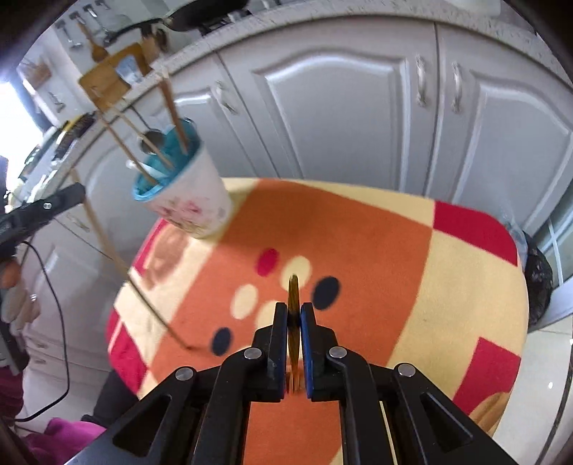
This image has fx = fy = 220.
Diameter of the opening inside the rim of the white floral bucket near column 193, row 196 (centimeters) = 11.2
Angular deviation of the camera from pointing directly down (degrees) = 38
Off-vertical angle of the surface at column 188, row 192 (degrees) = 7
